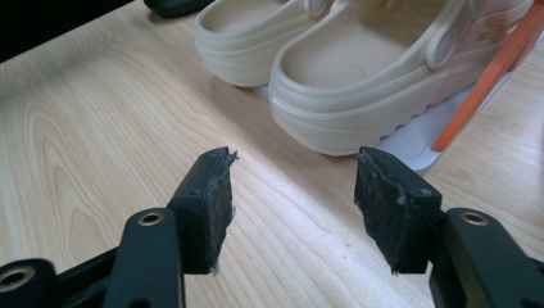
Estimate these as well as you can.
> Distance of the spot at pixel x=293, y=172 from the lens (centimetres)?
Estimated at 20.8cm.
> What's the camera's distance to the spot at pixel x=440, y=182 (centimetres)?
About 18.7cm.
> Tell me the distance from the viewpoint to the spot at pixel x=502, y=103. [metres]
Estimated at 0.219m.
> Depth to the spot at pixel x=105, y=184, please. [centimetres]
It's roughly 22.9cm from the lens.
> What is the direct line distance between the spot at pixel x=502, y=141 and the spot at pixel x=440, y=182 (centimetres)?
Straight line: 6.0cm.
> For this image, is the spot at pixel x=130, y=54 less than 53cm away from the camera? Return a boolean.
true
